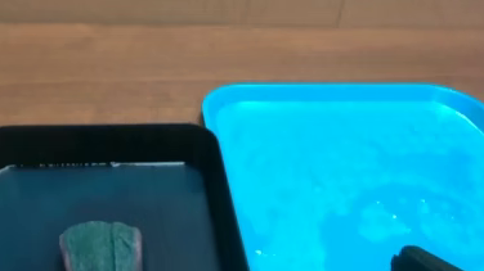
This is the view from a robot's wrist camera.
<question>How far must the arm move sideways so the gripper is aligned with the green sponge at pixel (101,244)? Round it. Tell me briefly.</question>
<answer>Estimate: 5 centimeters to the left.</answer>
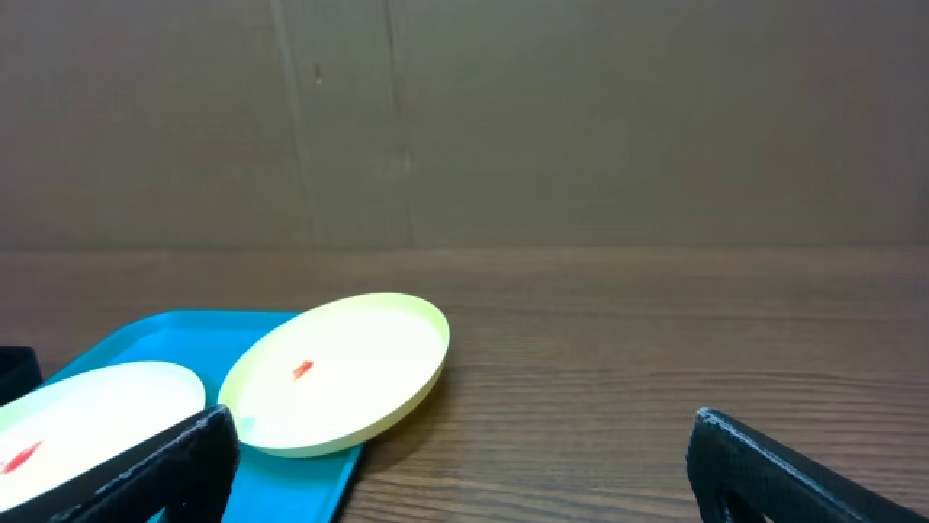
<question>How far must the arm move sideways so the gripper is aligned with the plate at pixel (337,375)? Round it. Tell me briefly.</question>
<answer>Estimate: 10 centimeters to the left.</answer>
